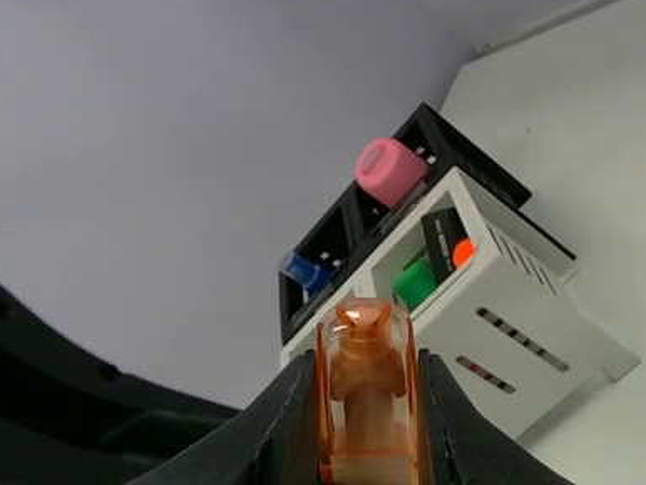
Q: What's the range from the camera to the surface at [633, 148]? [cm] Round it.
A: 48
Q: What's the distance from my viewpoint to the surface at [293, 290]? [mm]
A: 535
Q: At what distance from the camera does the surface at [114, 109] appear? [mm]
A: 649
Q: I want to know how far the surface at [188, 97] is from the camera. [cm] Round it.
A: 68
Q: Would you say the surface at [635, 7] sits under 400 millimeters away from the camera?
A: no
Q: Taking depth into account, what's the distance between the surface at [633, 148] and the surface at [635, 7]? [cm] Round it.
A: 18
